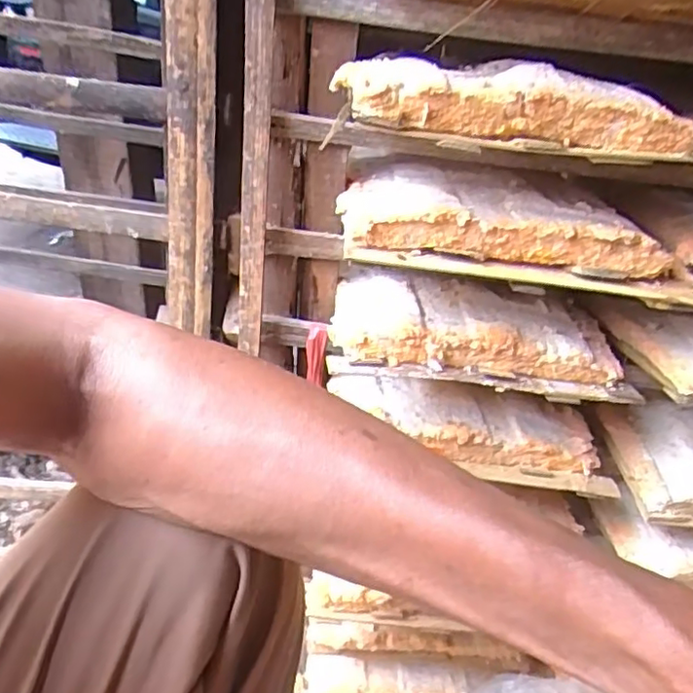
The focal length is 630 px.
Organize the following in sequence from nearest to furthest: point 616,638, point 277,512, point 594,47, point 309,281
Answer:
point 616,638
point 277,512
point 594,47
point 309,281

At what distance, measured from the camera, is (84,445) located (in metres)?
0.27

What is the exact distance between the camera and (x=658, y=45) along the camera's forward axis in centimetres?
40.2

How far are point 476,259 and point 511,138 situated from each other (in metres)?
0.08

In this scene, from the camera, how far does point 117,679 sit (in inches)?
9.96

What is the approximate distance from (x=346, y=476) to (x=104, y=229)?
36.2 cm

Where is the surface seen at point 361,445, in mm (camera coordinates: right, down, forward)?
(6, 38, 246)

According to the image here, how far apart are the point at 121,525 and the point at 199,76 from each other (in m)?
0.32

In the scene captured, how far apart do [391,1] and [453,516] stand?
339mm

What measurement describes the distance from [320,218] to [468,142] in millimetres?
152

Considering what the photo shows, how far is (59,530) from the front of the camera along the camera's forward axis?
0.28 meters

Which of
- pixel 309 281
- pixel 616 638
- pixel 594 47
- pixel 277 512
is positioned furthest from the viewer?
pixel 309 281

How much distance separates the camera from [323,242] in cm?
49.6

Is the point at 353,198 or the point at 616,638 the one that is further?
the point at 353,198

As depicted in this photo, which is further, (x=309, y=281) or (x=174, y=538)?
(x=309, y=281)

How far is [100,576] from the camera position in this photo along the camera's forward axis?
0.26 meters

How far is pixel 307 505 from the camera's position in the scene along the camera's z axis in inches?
9.44

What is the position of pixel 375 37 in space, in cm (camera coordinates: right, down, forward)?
(2.0, -21.0, 43.2)

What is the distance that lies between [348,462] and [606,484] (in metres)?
0.34

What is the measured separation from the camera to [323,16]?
0.42 metres

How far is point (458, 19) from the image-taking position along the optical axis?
41.5 centimetres

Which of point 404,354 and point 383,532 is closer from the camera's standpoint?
point 383,532

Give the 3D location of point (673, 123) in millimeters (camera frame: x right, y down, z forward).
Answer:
(194, -133, 375)
